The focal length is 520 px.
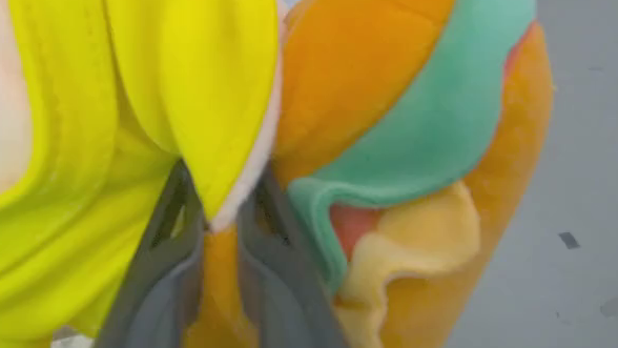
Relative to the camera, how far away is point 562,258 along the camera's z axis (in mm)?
621

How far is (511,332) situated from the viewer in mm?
556

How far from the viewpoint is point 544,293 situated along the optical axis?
1.936ft

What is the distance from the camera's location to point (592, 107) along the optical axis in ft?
2.58

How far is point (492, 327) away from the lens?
55.5cm

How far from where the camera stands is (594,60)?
857 millimetres

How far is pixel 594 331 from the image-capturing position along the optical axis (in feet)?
1.87

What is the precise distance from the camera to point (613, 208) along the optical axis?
678 mm
